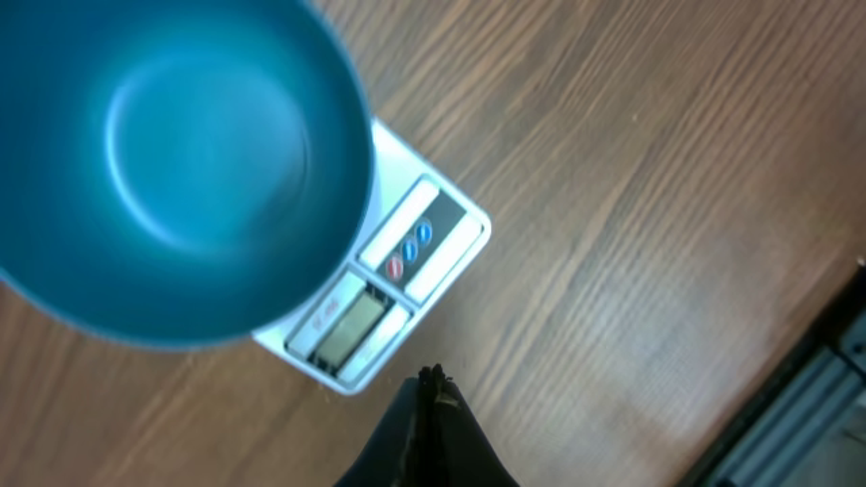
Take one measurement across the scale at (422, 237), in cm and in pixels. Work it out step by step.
Real span ≈ 15.6 cm
Opposite edges: (309, 375), (437, 171)
Span in the image = √((437 − 309)² + (375 − 171)²) = 241 px
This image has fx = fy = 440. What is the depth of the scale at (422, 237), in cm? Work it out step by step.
Distance from the camera = focal length × real span / span in the image = 440 × 15.6 / 241 = 28.5 cm
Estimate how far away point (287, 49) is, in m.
0.212
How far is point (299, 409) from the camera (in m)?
0.310
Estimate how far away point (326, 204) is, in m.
0.233
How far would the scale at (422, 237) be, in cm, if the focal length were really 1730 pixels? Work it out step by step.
Distance from the camera = focal length × real span / span in the image = 1730 × 15.6 / 241 = 112.0 cm
